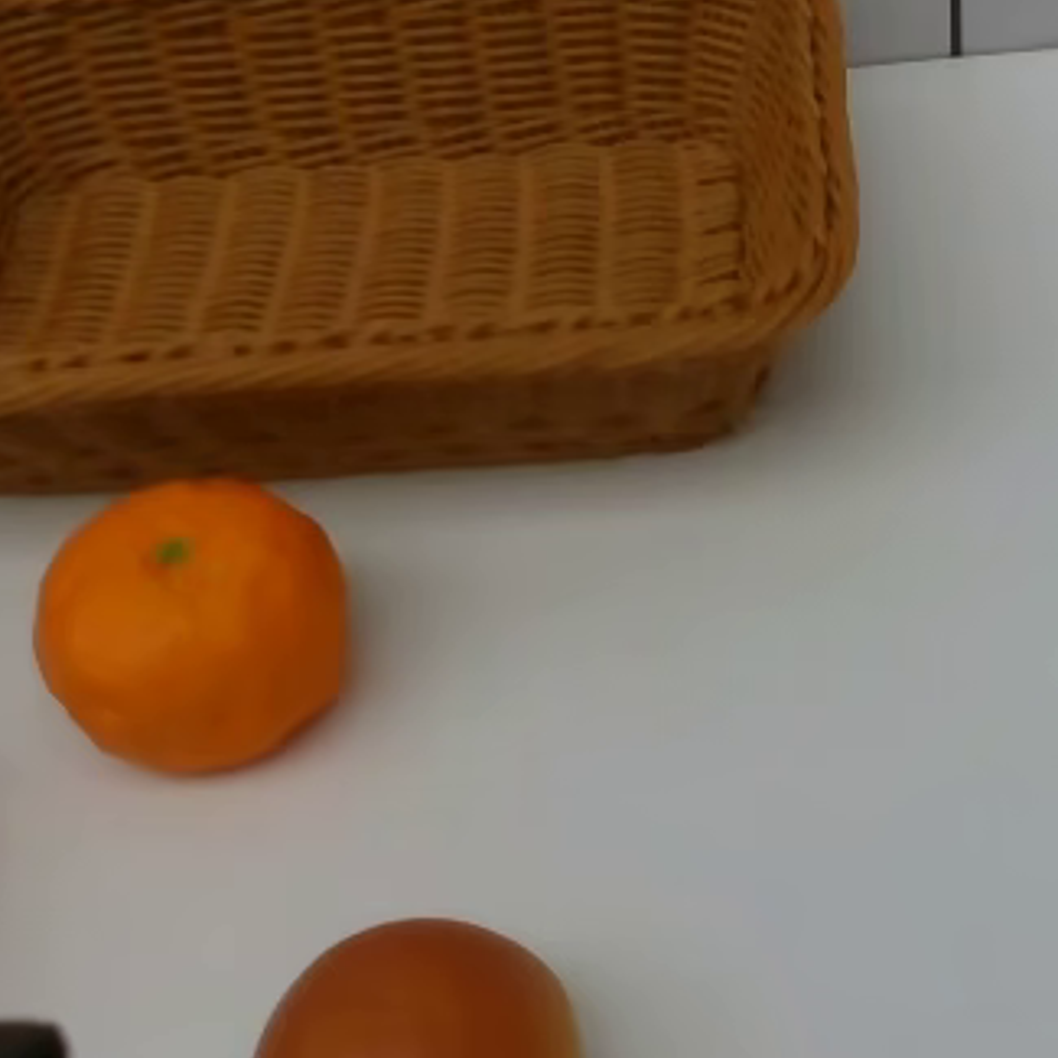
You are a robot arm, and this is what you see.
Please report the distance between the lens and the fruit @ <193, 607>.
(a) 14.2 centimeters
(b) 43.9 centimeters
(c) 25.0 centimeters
b
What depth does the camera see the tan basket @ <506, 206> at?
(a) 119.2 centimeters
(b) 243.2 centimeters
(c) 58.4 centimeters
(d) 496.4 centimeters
c
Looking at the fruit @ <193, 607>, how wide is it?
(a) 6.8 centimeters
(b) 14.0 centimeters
a
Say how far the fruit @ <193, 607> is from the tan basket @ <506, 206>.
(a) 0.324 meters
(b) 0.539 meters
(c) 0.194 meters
c
